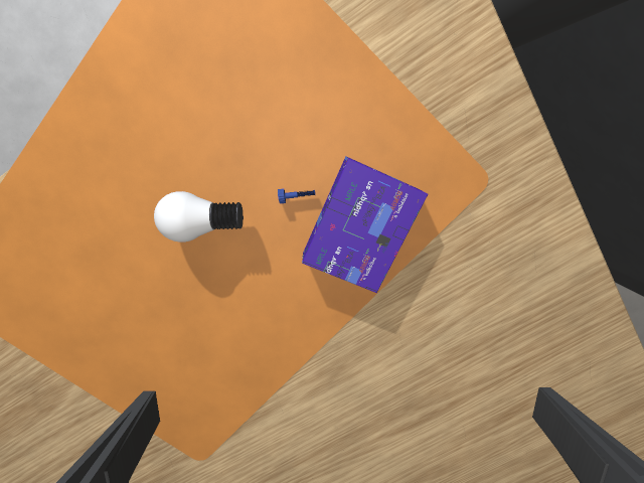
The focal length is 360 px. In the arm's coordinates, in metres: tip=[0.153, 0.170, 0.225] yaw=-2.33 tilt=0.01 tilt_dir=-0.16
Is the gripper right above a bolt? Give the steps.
Bolt: at (292, 194)
Spot straight below the gripper: (325, 213)
Error right in the picture: about -0.031 m
Error up in the picture: about 0.013 m
Picture right, in the arm's axes = (cos(yaw), sin(yaw)) = (cos(-2.33), sin(-2.33)) = (-0.688, -0.725)
Picture up, in the arm's axes = (-sin(yaw), cos(yaw)) = (0.725, -0.688)
Move = error right * picture right + error up * picture up = -0.031 * (-0.688, -0.725) + 0.013 * (0.725, -0.688) = (0.031, 0.014) m
Goal = tip + move = (0.153, 0.170) + (0.031, 0.014) = (0.184, 0.184) m
Distance to move = sqrt(0.031^2 + 0.014^2) = 0.034 m
Lined up (within 0.02 m)? 0.034 >= 0.02, so no
